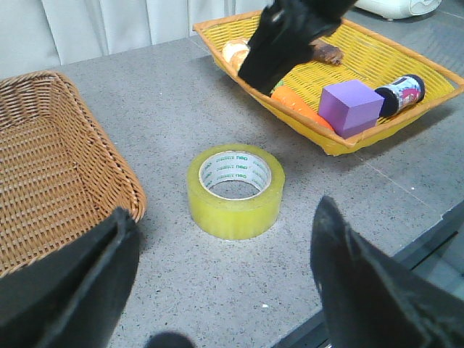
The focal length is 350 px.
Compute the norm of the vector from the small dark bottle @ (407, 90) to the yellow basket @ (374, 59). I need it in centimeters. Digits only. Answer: 13.2
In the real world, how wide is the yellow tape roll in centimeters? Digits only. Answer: 10.0
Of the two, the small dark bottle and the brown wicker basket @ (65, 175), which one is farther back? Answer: small dark bottle
